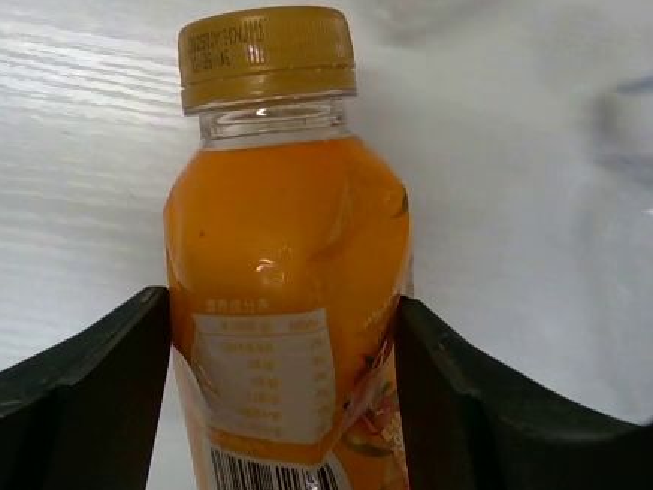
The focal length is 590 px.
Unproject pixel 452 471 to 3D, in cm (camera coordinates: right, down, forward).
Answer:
(1.8, 3.2, 8.4)

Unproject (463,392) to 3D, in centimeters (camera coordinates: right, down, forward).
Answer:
(2.0, 2.1, 8.5)

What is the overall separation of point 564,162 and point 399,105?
6.6 cm

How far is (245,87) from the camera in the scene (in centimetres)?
11.9

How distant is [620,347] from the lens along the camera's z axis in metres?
0.236

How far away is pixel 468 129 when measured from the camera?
8.32 inches

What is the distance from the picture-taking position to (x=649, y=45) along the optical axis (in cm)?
21.4

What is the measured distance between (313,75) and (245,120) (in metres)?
0.017

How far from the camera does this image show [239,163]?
0.403ft

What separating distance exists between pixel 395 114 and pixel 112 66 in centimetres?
9.7

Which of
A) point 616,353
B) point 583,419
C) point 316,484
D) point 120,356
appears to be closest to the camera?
point 583,419

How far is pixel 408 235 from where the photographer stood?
138 millimetres

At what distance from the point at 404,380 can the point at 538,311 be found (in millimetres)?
124

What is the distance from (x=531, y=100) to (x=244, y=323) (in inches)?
5.76

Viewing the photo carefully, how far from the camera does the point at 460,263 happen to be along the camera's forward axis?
0.724ft

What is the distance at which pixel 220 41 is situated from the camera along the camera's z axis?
0.391ft

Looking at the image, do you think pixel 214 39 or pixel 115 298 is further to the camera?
pixel 115 298

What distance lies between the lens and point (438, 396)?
93mm

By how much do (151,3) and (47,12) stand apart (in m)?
0.034

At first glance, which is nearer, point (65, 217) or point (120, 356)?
point (120, 356)

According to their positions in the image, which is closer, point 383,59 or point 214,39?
point 214,39

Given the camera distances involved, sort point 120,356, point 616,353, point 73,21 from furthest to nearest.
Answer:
point 616,353
point 73,21
point 120,356

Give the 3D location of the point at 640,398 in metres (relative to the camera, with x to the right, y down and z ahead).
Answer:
(0.128, 0.062, 0.242)
